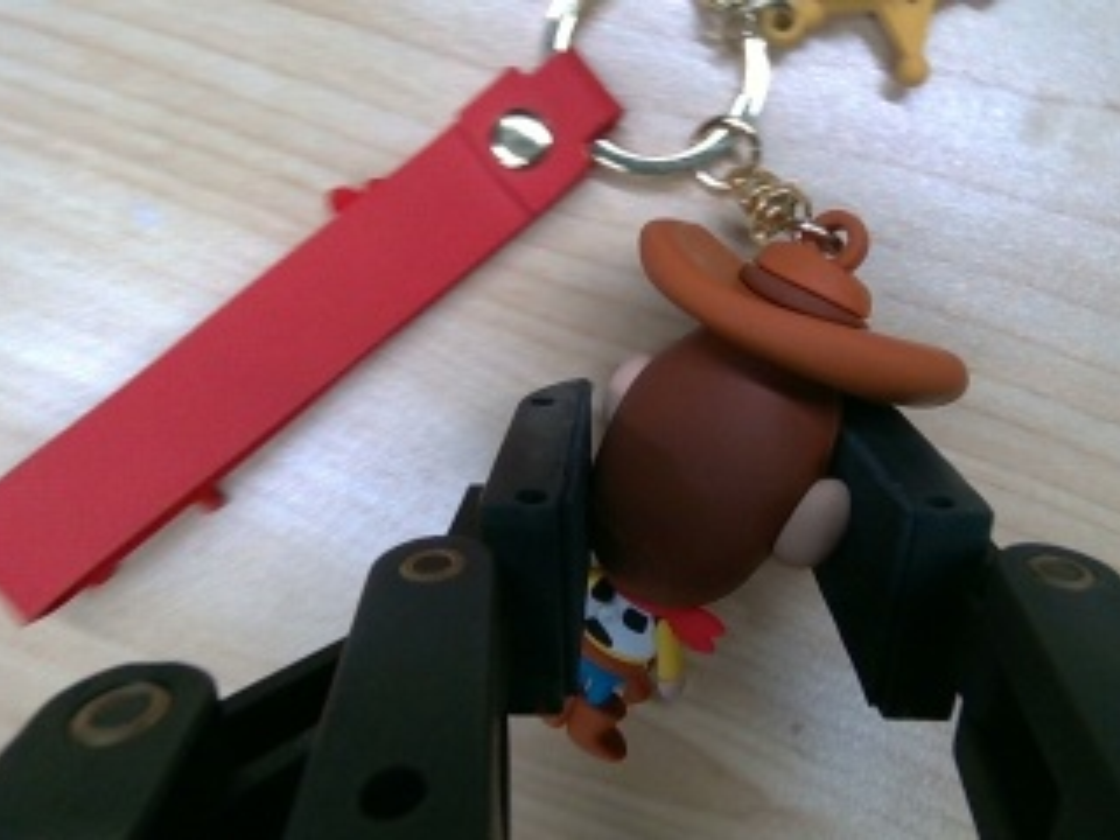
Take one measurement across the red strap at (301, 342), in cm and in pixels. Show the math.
Real size ≈ 1.6 cm
Edges: (253, 285), (332, 379)
Size in pixels = √((332 − 253)² + (379 − 285)²) = 123 px
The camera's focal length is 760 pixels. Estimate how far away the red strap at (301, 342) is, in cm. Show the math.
Depth = focal length × real size / size in pixels = 760 × 1.6 / 123 = 9.9 cm
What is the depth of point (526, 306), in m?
0.109
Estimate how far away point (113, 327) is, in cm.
10.9
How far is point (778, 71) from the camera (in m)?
0.105
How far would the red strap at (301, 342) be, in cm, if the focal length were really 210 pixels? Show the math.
Depth = focal length × real size / size in pixels = 210 × 1.6 / 123 = 2.7 cm
